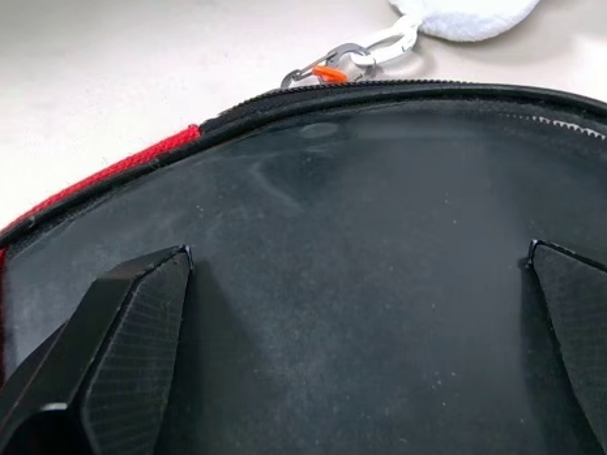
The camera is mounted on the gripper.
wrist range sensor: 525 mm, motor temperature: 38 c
how far is the spot at (375, 346) from the spot @ (355, 323) in real life
Give it in inches.
Answer: 0.2 inches
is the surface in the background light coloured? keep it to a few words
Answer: yes, it's whitish
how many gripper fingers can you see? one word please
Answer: two
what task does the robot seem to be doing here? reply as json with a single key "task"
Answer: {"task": "handling a dark zippered case or bag"}
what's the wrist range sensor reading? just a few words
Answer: 525 mm
